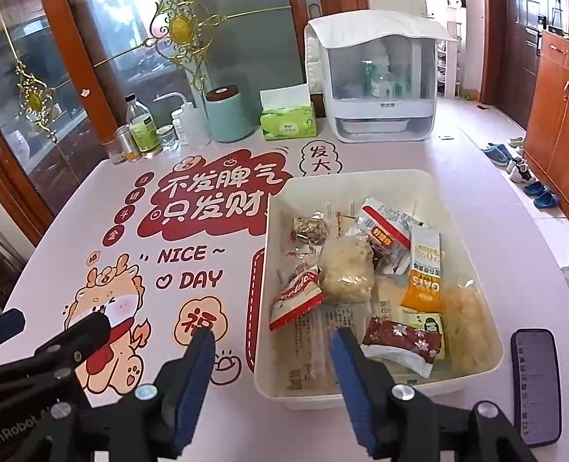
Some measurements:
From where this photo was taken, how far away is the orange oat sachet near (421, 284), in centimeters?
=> about 32.0 centimeters
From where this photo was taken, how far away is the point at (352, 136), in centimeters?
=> about 65.8 centimeters
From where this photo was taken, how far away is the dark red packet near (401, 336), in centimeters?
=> about 27.9 centimeters
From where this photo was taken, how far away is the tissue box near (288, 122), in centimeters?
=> about 68.8 centimeters
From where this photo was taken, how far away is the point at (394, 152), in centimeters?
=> about 61.9 centimeters
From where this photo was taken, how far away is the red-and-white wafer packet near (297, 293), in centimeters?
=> about 32.2 centimeters
